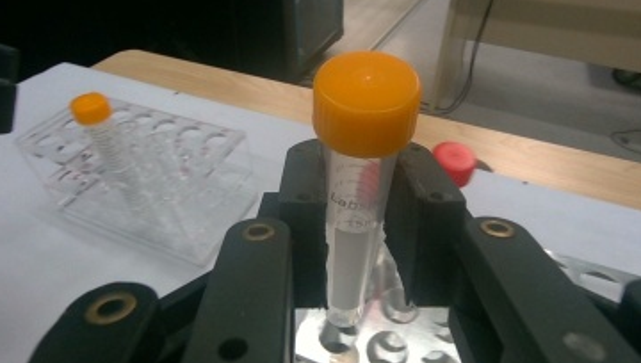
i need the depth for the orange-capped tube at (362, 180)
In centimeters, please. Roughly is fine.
The camera is 8 centimeters from the orange-capped tube at (362, 180).
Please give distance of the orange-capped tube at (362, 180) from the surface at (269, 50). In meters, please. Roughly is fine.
I'd say 1.58 meters.
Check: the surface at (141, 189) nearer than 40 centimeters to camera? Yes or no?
Yes.
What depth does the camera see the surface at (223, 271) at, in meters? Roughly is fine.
I'd estimate 0.06 meters.
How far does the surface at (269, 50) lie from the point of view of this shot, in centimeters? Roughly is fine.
155 centimeters or so.
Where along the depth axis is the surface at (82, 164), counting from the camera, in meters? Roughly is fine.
0.28 meters.
